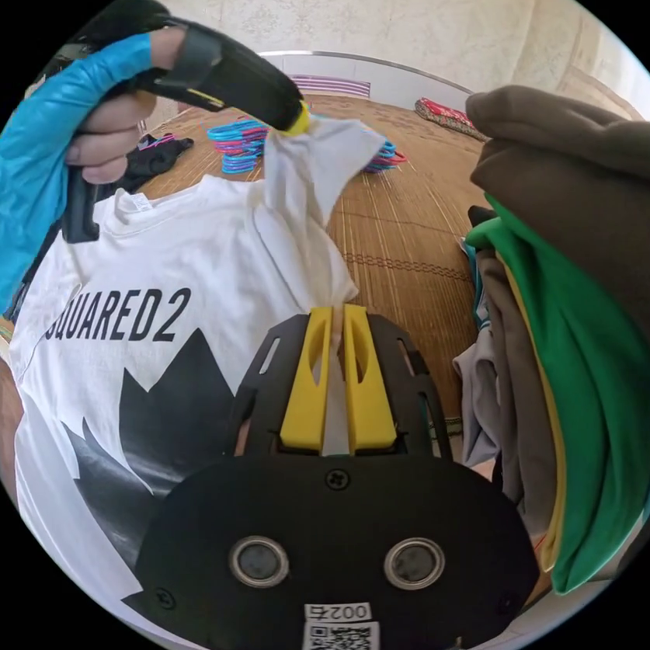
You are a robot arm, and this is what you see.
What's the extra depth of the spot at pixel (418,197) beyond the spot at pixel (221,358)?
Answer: 171 mm
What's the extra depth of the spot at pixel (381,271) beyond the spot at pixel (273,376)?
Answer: 147 mm
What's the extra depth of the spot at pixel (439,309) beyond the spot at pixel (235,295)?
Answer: 34 mm
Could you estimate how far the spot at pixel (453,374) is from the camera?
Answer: 179 mm
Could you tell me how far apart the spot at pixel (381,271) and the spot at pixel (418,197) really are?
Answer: 220 mm
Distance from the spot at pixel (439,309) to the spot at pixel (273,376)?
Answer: 196 mm
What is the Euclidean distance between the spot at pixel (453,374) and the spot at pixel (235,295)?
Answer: 208 mm
